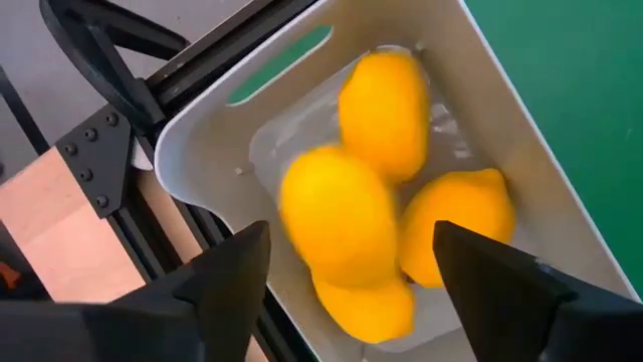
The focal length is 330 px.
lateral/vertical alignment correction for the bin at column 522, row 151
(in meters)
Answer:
0.07m to the right / 0.02m up
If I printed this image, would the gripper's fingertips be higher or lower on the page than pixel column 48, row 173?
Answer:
lower
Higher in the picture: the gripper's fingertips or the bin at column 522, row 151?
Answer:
the bin at column 522, row 151
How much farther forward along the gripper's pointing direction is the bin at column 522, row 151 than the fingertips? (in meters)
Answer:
~0.03m
